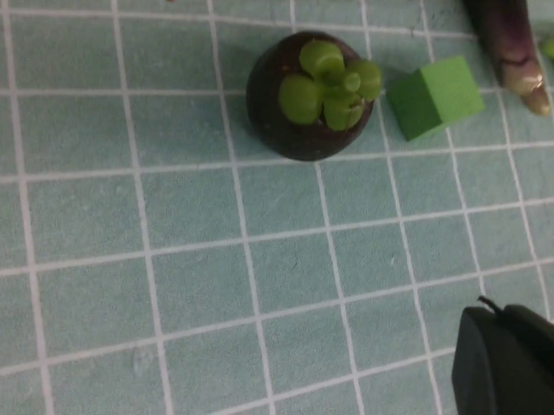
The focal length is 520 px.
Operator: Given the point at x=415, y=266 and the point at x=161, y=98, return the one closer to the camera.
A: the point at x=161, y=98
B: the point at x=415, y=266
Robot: A
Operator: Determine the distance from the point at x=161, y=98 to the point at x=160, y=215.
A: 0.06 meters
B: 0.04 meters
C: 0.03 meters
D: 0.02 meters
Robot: A
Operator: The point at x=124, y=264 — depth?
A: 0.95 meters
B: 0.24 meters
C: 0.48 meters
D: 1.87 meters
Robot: B
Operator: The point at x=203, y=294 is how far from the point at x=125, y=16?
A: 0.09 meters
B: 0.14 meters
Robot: B
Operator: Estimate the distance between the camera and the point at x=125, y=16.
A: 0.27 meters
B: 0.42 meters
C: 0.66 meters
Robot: A
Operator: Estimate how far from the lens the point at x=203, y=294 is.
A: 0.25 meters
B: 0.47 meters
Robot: A
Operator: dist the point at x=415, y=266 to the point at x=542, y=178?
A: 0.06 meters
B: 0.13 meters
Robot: B
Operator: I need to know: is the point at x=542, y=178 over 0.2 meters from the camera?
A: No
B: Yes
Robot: B
